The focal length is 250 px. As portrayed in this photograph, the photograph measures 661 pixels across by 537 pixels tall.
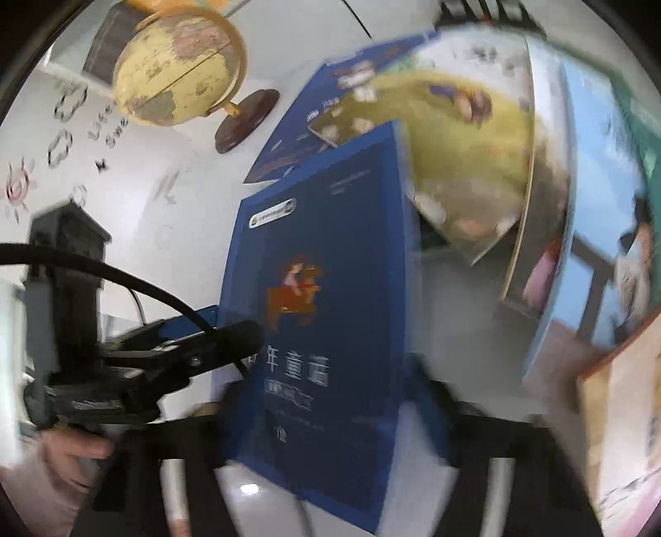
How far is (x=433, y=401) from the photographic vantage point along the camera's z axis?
0.256 feet

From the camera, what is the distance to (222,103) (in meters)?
0.274

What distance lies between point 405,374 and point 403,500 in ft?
0.242

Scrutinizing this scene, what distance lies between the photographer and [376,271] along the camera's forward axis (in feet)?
0.353

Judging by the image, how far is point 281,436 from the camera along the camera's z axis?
0.130 m

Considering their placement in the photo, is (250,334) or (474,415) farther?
(250,334)

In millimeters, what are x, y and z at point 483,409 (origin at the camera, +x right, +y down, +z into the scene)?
(66, 51, 90)

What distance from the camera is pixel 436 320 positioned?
0.370 ft

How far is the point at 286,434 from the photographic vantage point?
0.128 meters

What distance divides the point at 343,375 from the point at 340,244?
0.203 feet

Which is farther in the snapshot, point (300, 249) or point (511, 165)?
point (300, 249)

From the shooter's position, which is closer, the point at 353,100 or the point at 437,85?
the point at 437,85

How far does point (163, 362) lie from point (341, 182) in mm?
125

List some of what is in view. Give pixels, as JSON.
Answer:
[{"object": "globe", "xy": [177, 69]}]

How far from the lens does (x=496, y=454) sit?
0.166ft

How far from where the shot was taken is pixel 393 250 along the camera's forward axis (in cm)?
10.4

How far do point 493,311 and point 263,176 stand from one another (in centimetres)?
20.2

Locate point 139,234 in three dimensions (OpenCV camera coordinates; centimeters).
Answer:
(-53.2, -16.2, 53.6)
